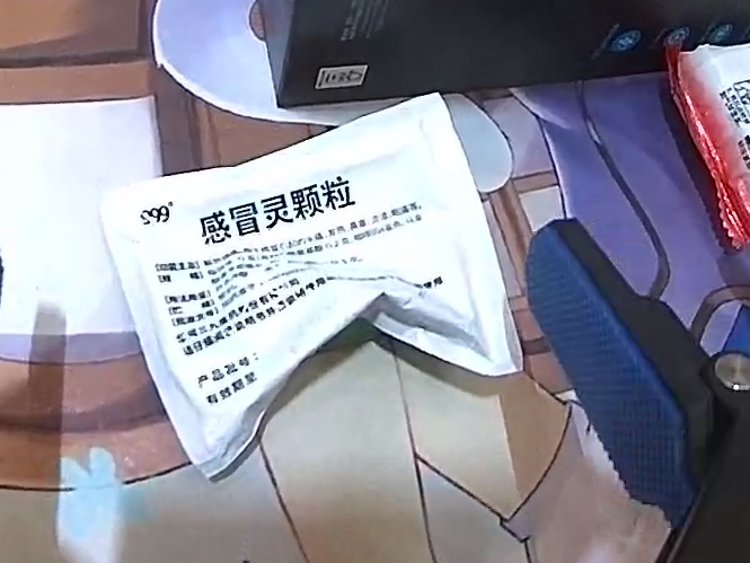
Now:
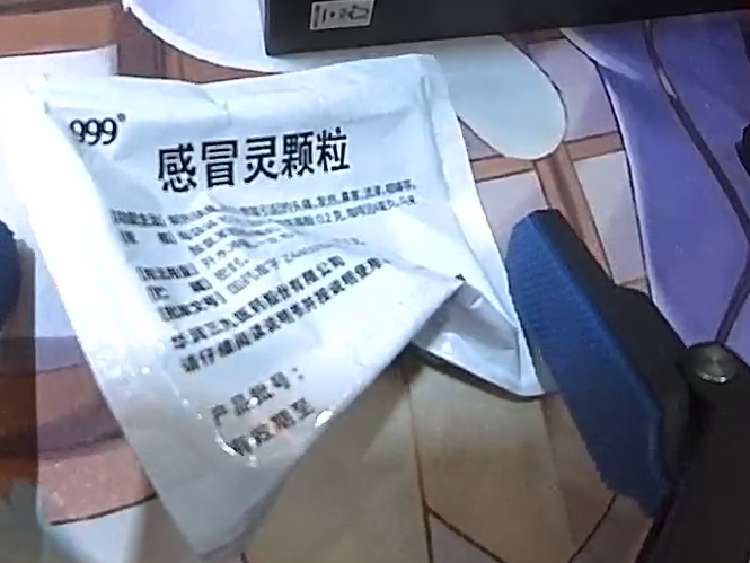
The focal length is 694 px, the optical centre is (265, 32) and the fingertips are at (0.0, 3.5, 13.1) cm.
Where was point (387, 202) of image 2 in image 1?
[393, 224]
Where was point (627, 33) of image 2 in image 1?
[563, 92]
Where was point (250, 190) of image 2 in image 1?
[271, 233]
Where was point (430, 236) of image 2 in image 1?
[422, 250]
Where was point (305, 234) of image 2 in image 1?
[311, 259]
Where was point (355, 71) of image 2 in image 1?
[354, 124]
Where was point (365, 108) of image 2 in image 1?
[363, 157]
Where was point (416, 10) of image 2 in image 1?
[399, 75]
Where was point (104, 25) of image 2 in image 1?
[141, 78]
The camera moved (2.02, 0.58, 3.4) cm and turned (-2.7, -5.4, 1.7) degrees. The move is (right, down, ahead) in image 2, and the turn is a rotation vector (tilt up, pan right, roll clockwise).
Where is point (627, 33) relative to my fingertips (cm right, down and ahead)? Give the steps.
In image 1: (563, 92)
Lens distortion: too large to triangulate
Estimated depth ≈ 14.8 cm
Right of the camera ≈ 8.5 cm
Down from the camera ≈ 0.0 cm
From the fingertips = (right, down, depth) - fingertips = (8.5, 0.0, 14.8) - (0.0, 3.5, 13.1) = (8.5, -3.5, 1.7) cm
Between the fingers? no
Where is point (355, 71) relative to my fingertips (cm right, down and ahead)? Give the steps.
In image 1: (354, 124)
Lens distortion: small
Without the rotation = (354, 124) rotated by (2.7, 5.4, -1.7) degrees = (423, 88)
Parallax in x = 423 - 355 = 68 px
Pixels from centre = 423 - 265 = 158 px
Depth = (focal length * move right - pixels from centre * move ahead) / parallax = (694 * 2.02 - 158 * 3.4) / 68 = (1401.88 - 537.2) / 68 = 864.68 / 68 = 12.7 cm
Right of the camera = (x - centre x) * depth / focal length = (355 - 265) * 12.7 / 694 = 1.6 cm
Down from the camera = (y - centre y) * depth / focal length = (71 - 32) * 12.7 / 694 = 0.7 cm
From the fingertips = (right, down, depth) - fingertips = (1.6, 0.7, 12.7) - (0.0, 3.5, 13.1) = (1.6, -2.8, -0.4) cm
Between the fingers? no
